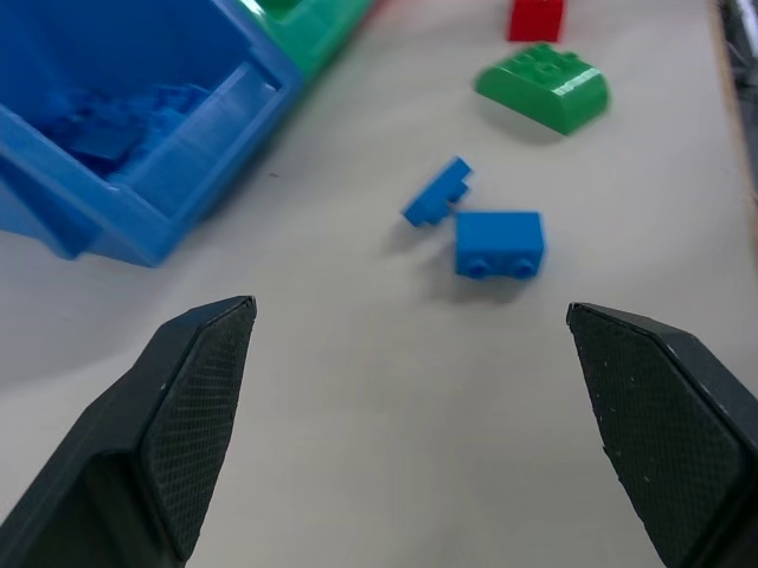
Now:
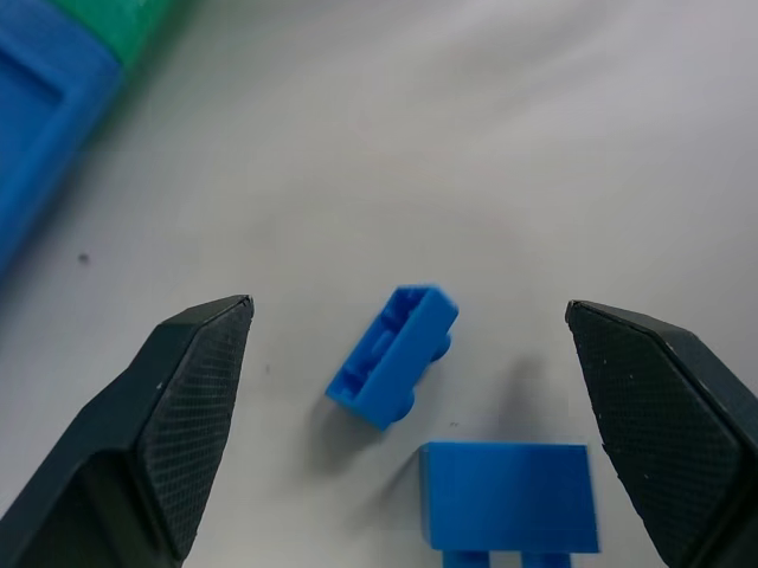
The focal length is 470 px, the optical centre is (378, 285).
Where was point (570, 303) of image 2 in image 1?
on the gripper
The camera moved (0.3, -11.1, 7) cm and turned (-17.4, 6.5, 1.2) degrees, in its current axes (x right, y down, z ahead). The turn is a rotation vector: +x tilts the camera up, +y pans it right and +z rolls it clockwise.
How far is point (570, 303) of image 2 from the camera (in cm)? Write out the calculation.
Same point in image 1: it moves with the camera, so can't triangulate
Estimated depth ≈ 10.3 cm
